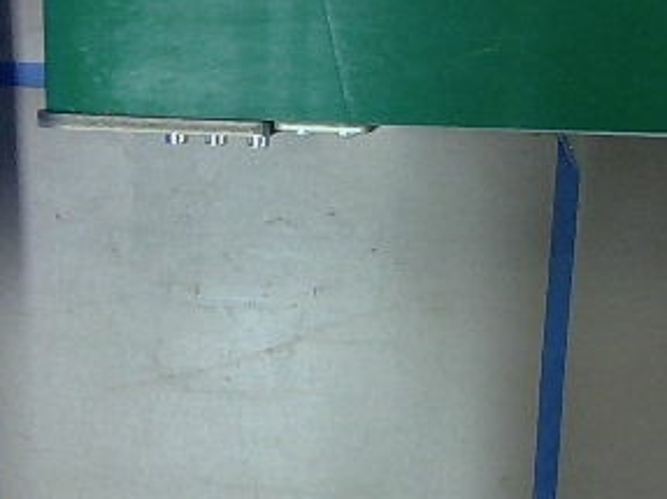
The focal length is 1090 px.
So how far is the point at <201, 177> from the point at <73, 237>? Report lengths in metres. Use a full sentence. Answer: The straight-line distance between the point at <201, 177> and the point at <73, 237> is 0.060 meters.
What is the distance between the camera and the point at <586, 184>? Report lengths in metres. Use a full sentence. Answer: In this image, the depth of the point at <586, 184> is roughly 0.437 meters.
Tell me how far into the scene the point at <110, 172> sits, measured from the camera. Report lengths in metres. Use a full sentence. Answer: The point at <110, 172> sits 0.464 meters from the camera.
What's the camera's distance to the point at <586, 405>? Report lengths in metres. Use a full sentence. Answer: The point at <586, 405> is at a depth of 0.459 meters.
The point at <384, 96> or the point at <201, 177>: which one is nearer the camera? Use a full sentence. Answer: Comparing the point at <384, 96> and the point at <201, 177>, the smaller distance from the camera belongs to the point at <384, 96>.
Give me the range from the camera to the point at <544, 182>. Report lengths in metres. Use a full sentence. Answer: The distance from the camera to the point at <544, 182> is 0.440 meters.
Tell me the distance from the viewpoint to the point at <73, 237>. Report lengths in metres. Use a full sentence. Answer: The point at <73, 237> is at a depth of 0.473 meters.
